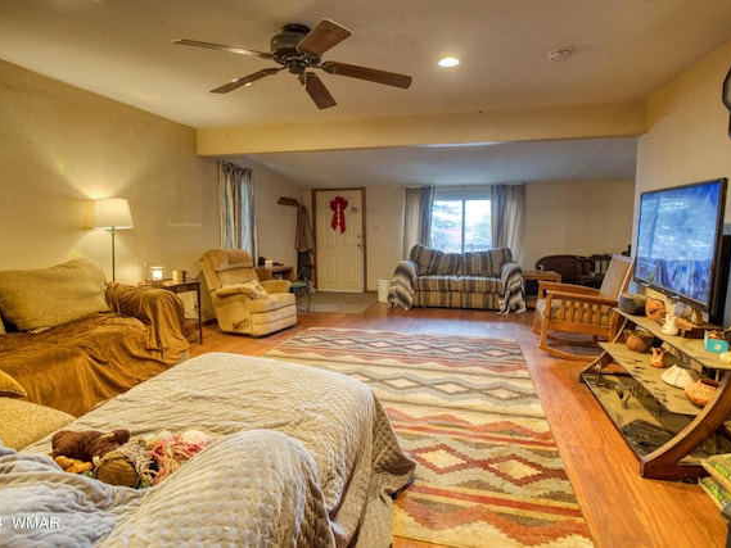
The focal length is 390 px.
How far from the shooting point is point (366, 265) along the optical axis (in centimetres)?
721

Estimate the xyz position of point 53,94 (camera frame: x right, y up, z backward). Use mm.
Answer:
(-2358, 1358, -2944)

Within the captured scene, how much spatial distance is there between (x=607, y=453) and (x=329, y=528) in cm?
170

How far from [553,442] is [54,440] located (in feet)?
7.08

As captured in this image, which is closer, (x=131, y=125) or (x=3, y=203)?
(x=3, y=203)

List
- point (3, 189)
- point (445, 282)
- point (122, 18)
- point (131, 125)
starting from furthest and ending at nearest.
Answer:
point (445, 282), point (131, 125), point (3, 189), point (122, 18)

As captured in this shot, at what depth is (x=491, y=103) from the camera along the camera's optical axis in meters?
3.45

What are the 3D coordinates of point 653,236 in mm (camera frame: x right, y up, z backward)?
(1922, 248, -2594)

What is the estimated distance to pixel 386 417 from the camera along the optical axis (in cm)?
170

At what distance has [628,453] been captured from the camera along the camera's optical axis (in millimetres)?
1963

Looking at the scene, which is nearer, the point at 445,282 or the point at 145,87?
the point at 145,87

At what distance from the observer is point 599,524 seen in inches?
58.7

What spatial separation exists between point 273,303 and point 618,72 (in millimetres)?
3588

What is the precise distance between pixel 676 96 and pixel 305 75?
2.73 m

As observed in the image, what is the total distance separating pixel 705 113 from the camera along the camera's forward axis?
252 centimetres

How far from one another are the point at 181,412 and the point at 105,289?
2274 millimetres

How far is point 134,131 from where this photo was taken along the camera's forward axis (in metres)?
3.65

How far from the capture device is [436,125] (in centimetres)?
383

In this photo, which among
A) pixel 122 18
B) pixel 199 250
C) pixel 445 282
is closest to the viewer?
pixel 122 18

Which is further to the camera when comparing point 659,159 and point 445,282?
point 445,282

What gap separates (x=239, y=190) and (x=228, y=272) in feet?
4.34

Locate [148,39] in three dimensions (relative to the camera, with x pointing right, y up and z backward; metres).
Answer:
(-1.28, 1.39, -2.30)

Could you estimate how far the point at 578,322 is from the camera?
11.0 ft
